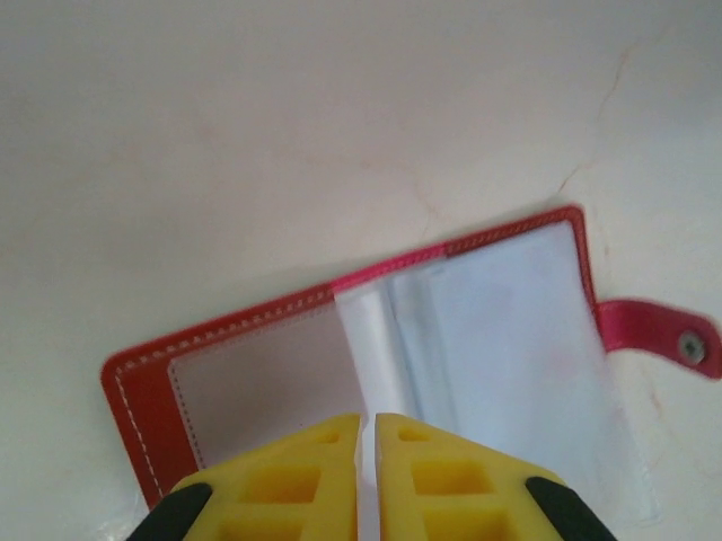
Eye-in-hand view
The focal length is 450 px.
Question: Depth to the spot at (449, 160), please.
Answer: 5.7 inches

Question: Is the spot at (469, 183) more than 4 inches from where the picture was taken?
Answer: yes

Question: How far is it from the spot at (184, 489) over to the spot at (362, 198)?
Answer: 3.6 inches

